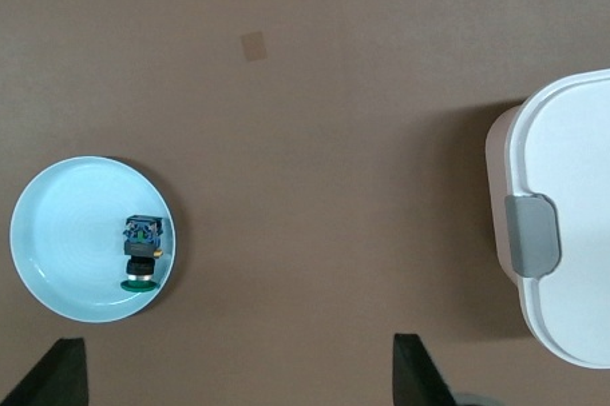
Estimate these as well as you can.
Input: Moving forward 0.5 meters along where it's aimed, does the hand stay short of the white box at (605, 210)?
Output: No
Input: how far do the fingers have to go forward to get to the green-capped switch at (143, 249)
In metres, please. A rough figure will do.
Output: About 0.38 meters
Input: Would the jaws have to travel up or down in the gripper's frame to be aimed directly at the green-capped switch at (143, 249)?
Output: Down
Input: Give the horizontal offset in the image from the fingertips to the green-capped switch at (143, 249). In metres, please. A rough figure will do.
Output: 0.13 meters left
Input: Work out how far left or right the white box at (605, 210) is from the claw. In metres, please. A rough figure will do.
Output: 0.26 meters right
